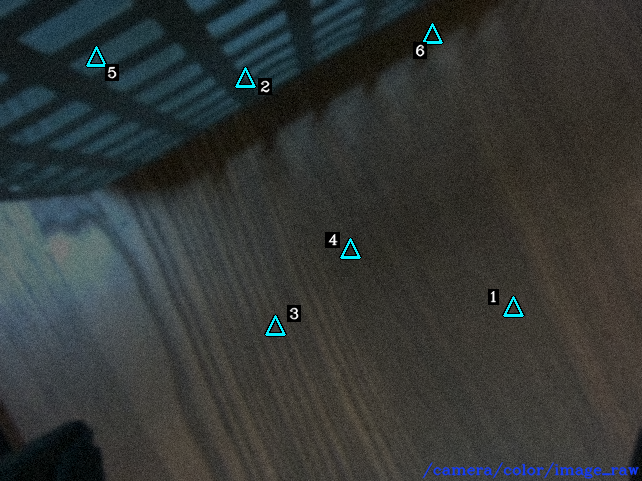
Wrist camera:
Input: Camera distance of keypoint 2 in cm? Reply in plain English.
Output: The range from the camera to keypoint 2 is 25.4 cm.
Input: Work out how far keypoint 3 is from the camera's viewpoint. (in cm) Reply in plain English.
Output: Seen from the camera, keypoint 3 lies at a depth of 34.5 cm.
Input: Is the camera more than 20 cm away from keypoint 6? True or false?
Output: true
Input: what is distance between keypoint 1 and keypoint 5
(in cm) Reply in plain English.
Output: As the crow flies, keypoint 1 to keypoint 5 is 27.5 cm.
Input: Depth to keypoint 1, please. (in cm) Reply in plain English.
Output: The scene depth at keypoint 1 is 33.5 cm.
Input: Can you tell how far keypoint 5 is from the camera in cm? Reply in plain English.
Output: As far as I can tell, keypoint 5 is 15.5 cm from the camera.
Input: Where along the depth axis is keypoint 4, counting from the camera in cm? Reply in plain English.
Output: Keypoint 4 is at a depth of 34.2 cm.
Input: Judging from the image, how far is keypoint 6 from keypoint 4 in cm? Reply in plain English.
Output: The segment joining keypoint 6 and keypoint 4 has a length of 14.6 cm.
